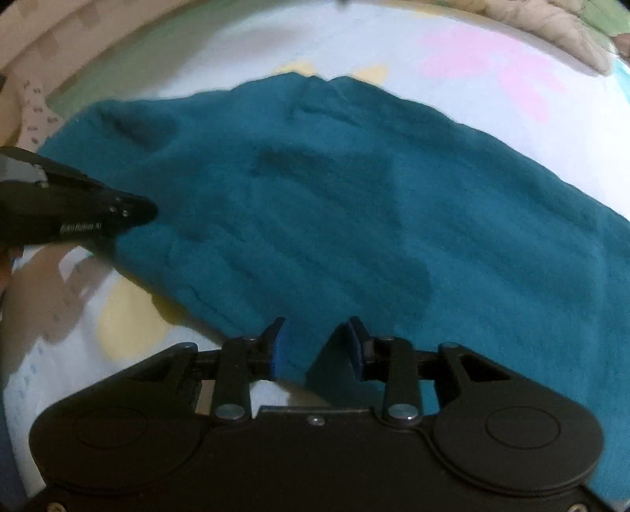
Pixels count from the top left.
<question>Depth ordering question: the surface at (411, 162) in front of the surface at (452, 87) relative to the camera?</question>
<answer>Yes.</answer>
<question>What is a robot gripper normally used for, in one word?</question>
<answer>Grasping</answer>
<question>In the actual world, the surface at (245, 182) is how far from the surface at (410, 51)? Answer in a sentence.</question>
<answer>It's about 32.3 centimetres.</answer>
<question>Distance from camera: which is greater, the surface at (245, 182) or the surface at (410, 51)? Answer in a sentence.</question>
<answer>It's the surface at (410, 51).</answer>
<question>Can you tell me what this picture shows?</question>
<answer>A teal cloth lies spread over a white sheet with colourful patterns, with a black gripper in the foreground and another dark device at the left.</answer>
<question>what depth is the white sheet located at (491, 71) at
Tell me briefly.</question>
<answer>Looks like 29.8 centimetres.</answer>
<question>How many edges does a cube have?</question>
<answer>Twelve edges</answer>
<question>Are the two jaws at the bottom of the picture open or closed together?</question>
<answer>Open, with a gap between</answer>
